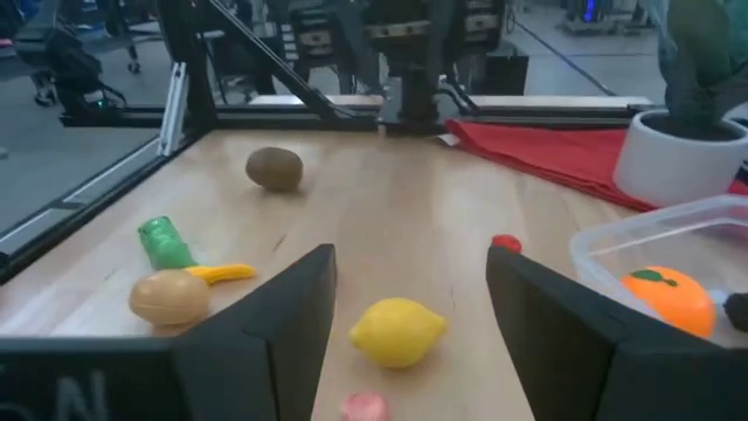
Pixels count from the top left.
I'd like to know the width of the yellow lemon seen at (399, 329). Report lengths in cm.
About 4.4 centimetres

How far is the green vegetable seen at (167, 250) from where the picture was taken? Report lengths in cm.
About 33.0 centimetres

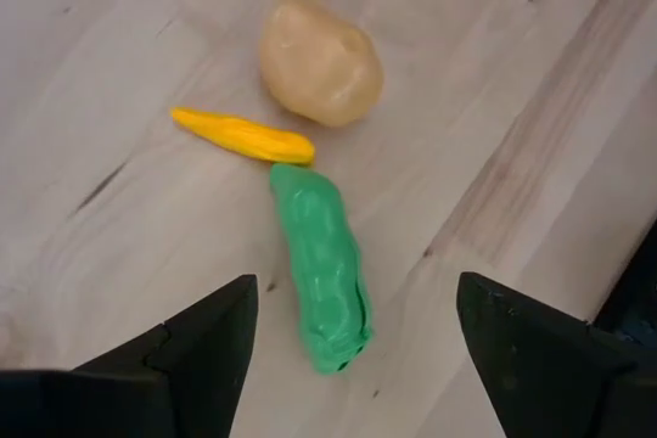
I'd like to know the width of the smooth green toy vegetable seen at (335, 326). Report lengths in cm.
About 2.8 centimetres

How far is the smooth green toy vegetable seen at (335, 326) from where the picture was taken? Report lengths in cm.
About 15.9 centimetres

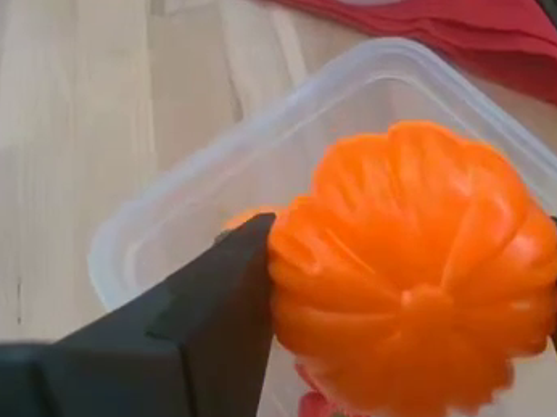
I'd like to know the width of the orange pumpkin seen at (416, 253). Report lengths in cm.
About 4.3 centimetres

How far is the orange pumpkin seen at (416, 253) from where the picture was taken? Report lengths in cm.
About 7.8 centimetres

